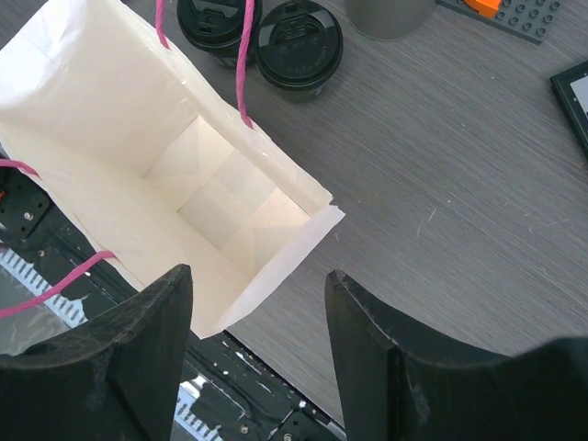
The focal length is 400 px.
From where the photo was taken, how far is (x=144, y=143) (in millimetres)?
447

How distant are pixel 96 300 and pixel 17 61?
341mm

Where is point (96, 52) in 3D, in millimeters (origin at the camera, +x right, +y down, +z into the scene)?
(-144, -123, 280)

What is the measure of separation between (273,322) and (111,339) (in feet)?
1.405

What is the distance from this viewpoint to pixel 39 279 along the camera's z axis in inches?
19.99

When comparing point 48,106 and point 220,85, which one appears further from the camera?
point 220,85

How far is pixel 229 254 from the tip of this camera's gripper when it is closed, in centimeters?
35.5

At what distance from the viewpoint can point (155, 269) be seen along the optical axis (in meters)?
0.251

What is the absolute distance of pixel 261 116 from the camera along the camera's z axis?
499 mm

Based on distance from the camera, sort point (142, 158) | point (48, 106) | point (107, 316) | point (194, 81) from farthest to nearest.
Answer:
point (142, 158), point (48, 106), point (194, 81), point (107, 316)

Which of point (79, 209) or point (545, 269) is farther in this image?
point (545, 269)

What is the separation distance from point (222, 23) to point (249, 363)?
0.390 meters

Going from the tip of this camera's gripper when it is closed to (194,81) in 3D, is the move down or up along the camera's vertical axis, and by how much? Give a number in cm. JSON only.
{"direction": "up", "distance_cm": 10.6}

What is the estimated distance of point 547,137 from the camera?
18.81 inches

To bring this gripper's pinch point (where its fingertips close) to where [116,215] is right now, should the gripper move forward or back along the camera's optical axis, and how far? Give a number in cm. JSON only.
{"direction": "forward", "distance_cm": 14.1}

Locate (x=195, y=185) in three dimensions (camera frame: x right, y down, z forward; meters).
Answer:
(-0.127, -0.045, 0.502)

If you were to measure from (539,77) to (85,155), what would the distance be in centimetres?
50.5

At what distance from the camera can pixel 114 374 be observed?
69mm

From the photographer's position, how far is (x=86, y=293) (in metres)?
0.502

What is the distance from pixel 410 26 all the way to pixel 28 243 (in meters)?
0.554

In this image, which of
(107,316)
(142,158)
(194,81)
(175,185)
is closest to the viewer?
(107,316)

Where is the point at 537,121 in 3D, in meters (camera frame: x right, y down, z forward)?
(0.280, -0.114, 0.479)

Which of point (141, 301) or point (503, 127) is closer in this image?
point (141, 301)

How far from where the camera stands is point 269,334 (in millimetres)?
491

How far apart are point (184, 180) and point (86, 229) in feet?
0.910

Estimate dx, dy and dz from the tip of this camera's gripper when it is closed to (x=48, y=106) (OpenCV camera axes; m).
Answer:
(-0.167, -0.104, 0.130)

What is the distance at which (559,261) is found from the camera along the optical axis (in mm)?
473
